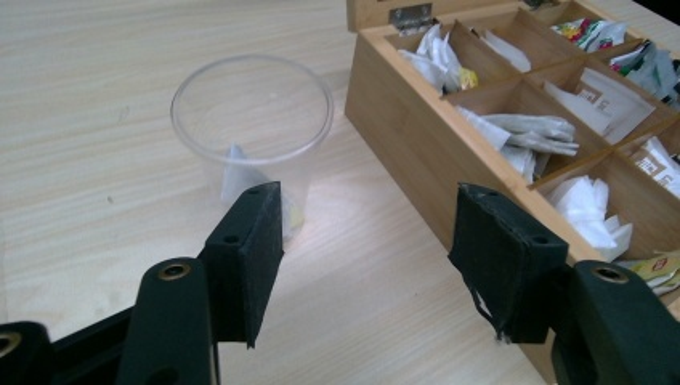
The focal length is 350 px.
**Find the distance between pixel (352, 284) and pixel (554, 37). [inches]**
9.6 in

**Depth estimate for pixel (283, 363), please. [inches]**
7.0 in

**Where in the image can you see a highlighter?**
I can't find the highlighter in this picture.

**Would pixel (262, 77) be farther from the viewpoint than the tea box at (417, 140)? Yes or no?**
no

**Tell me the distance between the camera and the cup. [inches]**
8.0 in

